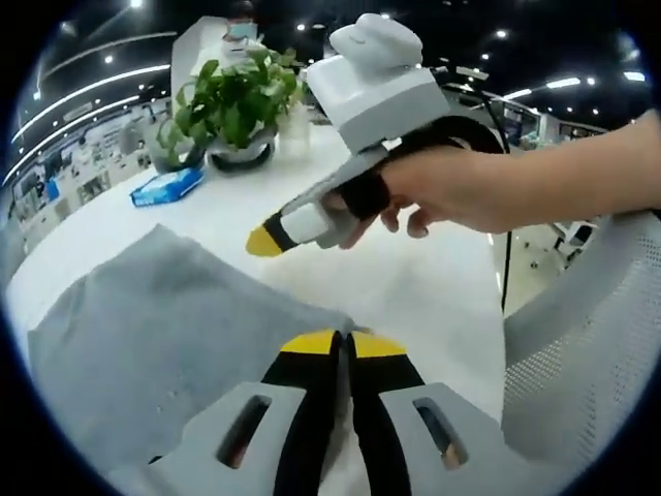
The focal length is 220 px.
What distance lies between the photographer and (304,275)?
20.0 centimetres

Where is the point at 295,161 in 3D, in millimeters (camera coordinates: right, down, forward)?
(-113, -202, 538)

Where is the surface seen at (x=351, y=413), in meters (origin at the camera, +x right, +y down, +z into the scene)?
(0.007, 0.102, 0.099)

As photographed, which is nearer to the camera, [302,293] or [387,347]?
[387,347]

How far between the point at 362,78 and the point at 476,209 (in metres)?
0.100

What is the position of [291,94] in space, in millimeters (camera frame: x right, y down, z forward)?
(-110, -335, 419)

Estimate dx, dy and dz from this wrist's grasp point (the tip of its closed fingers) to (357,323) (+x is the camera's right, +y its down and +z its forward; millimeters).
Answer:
(17, 13, 34)

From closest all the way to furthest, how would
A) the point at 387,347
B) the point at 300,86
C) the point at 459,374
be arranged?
the point at 387,347 → the point at 459,374 → the point at 300,86

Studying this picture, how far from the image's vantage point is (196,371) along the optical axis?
0.358ft

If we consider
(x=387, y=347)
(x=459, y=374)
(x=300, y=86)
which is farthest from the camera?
(x=300, y=86)

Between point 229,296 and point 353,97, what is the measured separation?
0.178 meters

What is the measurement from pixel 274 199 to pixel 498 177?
30.9 cm

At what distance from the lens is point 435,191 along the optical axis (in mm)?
114

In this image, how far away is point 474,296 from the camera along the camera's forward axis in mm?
179

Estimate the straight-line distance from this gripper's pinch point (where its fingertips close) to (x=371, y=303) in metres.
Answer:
0.059

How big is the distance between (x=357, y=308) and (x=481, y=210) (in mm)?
118

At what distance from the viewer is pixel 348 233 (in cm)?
14.4

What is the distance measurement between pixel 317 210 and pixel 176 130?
49.6cm

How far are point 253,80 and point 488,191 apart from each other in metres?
0.458

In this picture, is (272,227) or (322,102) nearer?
(322,102)

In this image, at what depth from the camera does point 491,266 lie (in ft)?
0.706

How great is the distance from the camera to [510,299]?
47.37 inches

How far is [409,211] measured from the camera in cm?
31.8

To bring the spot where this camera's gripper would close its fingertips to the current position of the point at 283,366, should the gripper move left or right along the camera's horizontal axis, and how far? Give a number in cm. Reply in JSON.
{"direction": "left", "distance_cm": 2.0}

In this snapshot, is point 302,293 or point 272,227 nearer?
point 272,227

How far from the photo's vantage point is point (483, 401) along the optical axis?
95mm

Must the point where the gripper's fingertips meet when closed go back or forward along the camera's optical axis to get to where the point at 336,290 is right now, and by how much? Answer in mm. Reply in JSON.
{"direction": "forward", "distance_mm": 62}
